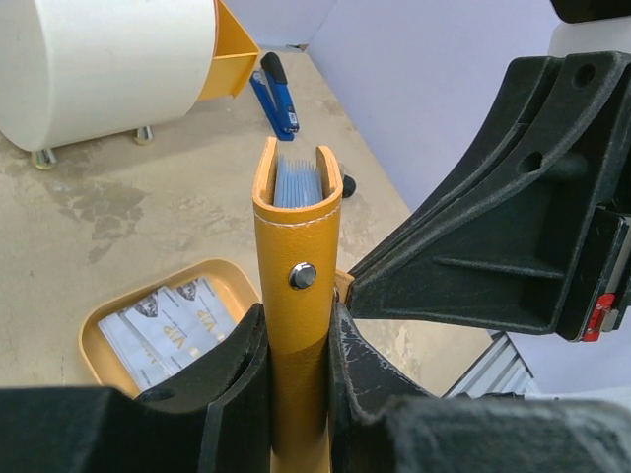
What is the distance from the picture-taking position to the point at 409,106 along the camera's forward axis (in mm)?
813

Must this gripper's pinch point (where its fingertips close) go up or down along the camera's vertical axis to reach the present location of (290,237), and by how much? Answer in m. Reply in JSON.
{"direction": "up", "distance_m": 0.026}

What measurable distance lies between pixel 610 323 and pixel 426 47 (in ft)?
2.387

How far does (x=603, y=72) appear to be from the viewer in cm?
13.1

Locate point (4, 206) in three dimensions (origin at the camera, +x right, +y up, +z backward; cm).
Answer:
(-31.6, 3.0, -43.6)

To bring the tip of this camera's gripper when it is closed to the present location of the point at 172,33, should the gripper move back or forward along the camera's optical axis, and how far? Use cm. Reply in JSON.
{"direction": "forward", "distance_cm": 24.8}

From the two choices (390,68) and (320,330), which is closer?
(320,330)

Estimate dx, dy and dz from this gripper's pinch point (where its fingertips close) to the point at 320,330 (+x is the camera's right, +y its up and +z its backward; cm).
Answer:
(0.5, 0.3, 4.3)

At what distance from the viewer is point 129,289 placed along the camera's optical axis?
465mm

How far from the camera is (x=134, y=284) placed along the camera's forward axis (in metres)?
0.470

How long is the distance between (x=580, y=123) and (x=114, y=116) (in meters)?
0.422

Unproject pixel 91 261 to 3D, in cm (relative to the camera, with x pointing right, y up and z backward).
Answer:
(-23.9, -2.7, -45.6)

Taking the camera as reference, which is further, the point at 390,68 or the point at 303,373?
the point at 390,68

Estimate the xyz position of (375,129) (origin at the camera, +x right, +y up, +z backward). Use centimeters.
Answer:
(12.4, 22.1, -87.5)

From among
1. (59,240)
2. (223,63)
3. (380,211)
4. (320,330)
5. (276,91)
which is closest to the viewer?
(320,330)

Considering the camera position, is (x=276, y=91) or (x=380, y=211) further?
(x=380, y=211)

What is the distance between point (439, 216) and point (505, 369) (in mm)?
714

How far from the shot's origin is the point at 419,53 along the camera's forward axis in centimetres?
77.9

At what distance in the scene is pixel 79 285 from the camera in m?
0.438

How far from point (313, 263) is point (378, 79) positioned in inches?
32.56

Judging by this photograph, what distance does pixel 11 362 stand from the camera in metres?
0.377

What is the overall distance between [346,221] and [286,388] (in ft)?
1.999

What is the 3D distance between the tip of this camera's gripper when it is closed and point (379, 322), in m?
0.517

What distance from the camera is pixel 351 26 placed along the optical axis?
0.862m

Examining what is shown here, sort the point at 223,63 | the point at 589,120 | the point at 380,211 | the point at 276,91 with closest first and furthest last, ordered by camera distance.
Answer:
the point at 589,120, the point at 223,63, the point at 276,91, the point at 380,211

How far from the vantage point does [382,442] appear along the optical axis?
0.111ft

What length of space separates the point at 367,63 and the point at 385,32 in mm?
68
